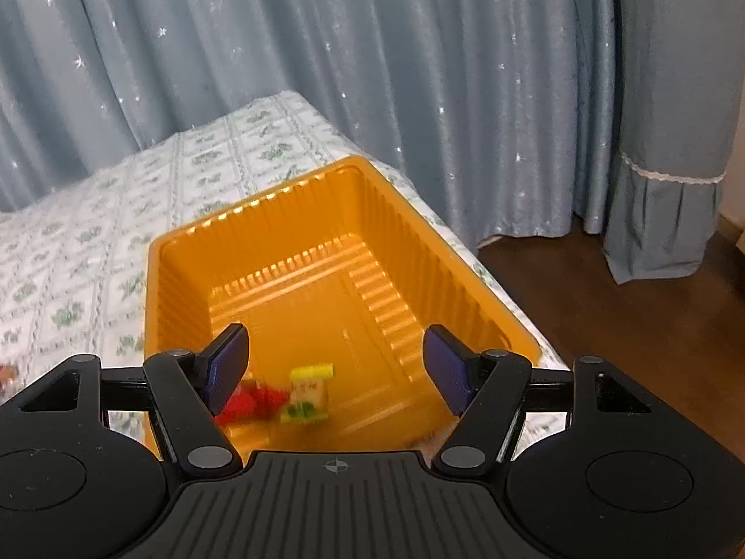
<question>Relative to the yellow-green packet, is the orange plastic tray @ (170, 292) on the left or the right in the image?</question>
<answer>left</answer>
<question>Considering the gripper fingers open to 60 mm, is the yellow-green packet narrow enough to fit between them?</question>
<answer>yes</answer>
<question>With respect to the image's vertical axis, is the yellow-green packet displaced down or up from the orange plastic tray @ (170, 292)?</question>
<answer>down</answer>
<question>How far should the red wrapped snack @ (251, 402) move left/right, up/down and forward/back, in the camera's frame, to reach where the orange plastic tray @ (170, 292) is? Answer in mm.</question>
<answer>left 81 mm, up 60 mm, forward 75 mm</answer>
